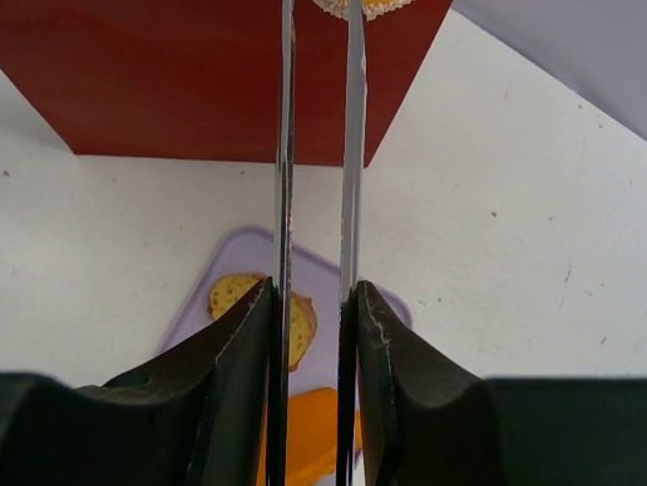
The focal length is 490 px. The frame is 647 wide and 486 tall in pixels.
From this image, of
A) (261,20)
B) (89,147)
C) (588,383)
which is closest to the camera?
(588,383)

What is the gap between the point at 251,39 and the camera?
33.0 centimetres

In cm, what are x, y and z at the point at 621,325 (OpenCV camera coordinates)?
(34.8, 9.7, 56.1)

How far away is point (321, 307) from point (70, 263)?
10.07 inches

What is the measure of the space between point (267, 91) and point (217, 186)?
0.562 feet

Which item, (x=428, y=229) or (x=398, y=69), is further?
(x=428, y=229)

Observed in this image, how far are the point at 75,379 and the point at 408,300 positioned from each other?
340 millimetres

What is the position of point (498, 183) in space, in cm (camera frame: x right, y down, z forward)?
(21.0, -7.1, 58.3)

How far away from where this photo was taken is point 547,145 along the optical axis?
60.6 cm

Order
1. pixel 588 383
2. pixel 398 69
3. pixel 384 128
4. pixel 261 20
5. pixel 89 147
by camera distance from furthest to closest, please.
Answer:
1. pixel 89 147
2. pixel 384 128
3. pixel 398 69
4. pixel 261 20
5. pixel 588 383

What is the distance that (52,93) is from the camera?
411 mm

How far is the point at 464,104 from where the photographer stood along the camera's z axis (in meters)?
0.603

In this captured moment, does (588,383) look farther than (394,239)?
No

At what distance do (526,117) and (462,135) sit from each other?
9.4 cm

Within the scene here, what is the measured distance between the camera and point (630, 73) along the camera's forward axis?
57.1 centimetres

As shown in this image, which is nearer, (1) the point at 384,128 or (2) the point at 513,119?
(1) the point at 384,128

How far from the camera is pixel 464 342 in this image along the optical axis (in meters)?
0.531

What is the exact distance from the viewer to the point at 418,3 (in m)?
0.303

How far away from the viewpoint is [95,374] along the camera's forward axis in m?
0.474

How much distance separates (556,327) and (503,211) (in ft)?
0.474

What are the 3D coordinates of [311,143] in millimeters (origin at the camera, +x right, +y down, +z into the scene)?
(-12, -99, 491)

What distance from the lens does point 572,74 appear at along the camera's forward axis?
2.036ft

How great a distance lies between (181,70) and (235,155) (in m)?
0.156
